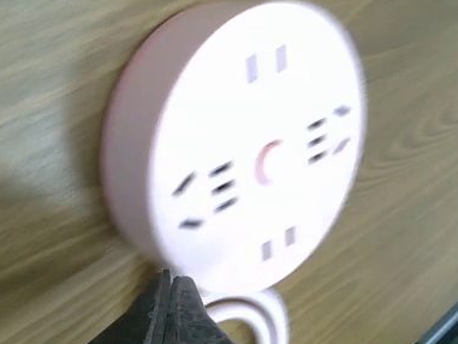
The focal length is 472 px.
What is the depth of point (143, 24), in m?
0.145
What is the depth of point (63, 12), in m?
0.130
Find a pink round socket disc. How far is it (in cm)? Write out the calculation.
Pixel: (236, 136)
Endpoints: (154, 258), (320, 9)
Size in the image = √((320 − 154)² + (258 − 9)²) = 299 px
Physical size ≈ 9.4 cm
Distance from the camera = focal length × physical size ÷ size in the image = 472 × 9.4 ÷ 299 = 14.8 cm
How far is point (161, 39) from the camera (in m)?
0.140
